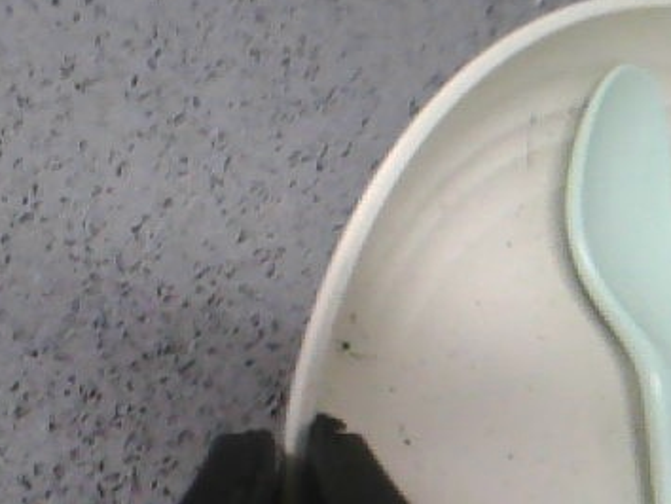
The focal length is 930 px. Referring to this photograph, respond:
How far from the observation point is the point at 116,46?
249 millimetres

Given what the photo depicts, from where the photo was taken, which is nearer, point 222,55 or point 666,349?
point 666,349

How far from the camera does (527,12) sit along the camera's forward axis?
0.262m

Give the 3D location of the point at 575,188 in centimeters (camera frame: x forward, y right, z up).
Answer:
(18.2, 4.6, 1.2)

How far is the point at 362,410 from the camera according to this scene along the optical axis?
0.509ft

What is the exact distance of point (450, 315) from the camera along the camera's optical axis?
168 millimetres

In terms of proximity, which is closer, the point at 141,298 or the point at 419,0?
the point at 141,298

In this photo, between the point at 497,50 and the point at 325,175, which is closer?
the point at 497,50

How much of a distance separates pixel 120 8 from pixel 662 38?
14.2 cm

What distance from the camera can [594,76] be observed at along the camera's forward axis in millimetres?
185

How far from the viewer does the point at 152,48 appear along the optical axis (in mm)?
250

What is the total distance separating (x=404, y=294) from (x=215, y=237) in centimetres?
8.1

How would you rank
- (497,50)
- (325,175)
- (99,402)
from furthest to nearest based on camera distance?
(325,175) > (99,402) > (497,50)

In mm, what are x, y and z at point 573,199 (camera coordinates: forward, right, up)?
(181, 45, 10)

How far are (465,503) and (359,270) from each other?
4.6 cm

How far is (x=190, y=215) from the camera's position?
233mm

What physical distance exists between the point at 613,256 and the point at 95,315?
119mm

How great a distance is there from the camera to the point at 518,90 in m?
0.174

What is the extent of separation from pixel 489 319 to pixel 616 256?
0.030 metres

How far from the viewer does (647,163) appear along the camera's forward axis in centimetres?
18.9

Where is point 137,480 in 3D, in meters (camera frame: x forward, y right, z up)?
(0.209, -0.045, -0.052)

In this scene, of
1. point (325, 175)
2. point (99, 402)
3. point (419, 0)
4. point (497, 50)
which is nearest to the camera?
point (497, 50)

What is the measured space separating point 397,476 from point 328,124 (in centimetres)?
11.4
